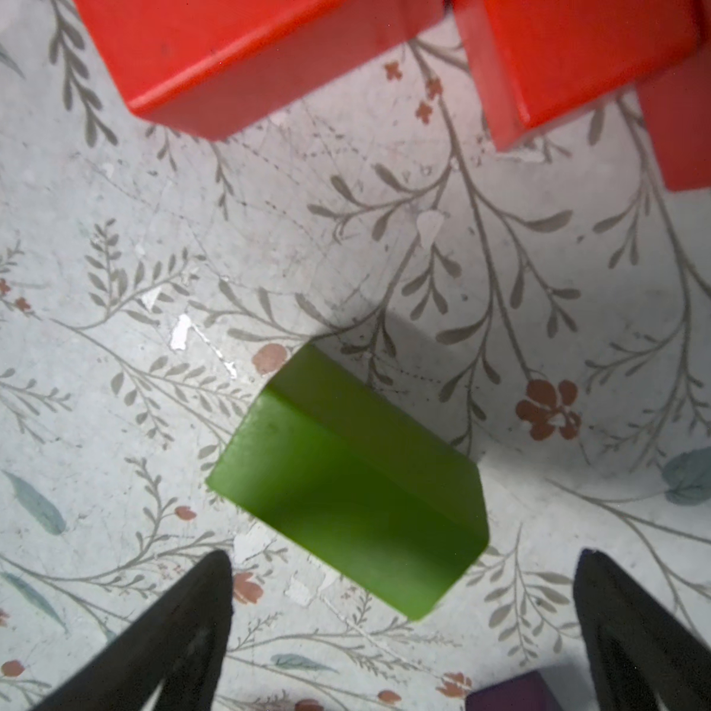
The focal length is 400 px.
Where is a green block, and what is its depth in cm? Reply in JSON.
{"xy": [349, 486], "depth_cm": 8.8}
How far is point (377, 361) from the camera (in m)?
0.111
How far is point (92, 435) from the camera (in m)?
0.124
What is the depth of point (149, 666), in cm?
6.1
